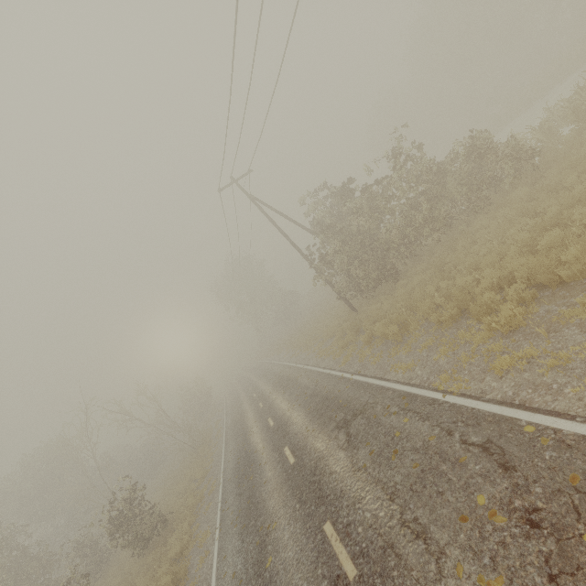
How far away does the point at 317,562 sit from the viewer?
5590mm

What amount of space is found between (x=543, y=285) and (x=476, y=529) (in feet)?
19.3

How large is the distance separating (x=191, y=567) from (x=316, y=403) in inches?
278

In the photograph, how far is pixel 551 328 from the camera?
5.81 metres

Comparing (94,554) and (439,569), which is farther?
(94,554)

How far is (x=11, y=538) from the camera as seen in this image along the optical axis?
18.8 metres

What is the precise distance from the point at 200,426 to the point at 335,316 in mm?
27462

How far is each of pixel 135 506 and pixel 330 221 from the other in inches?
730

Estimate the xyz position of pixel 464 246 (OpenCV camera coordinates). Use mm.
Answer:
(7278, -1960, 12422)

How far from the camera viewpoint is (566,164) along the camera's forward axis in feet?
33.8

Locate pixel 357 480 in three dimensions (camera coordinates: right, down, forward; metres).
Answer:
(1.43, 4.14, 6.47)

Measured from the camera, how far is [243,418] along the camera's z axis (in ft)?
69.4

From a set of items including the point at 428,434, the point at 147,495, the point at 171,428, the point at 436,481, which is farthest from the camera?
the point at 147,495

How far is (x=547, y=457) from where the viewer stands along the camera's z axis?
13.0 ft

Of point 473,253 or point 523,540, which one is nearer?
point 523,540

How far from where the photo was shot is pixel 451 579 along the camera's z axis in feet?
12.1

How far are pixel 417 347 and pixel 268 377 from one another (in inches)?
724

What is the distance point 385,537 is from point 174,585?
9.19 m

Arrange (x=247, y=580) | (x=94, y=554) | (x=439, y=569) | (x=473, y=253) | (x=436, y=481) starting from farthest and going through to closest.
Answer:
(x=94, y=554) > (x=473, y=253) > (x=247, y=580) > (x=436, y=481) > (x=439, y=569)

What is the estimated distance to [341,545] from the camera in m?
5.45

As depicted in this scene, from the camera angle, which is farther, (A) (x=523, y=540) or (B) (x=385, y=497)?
(B) (x=385, y=497)

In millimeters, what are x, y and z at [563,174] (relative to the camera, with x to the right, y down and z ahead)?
(9184, -4025, 9945)
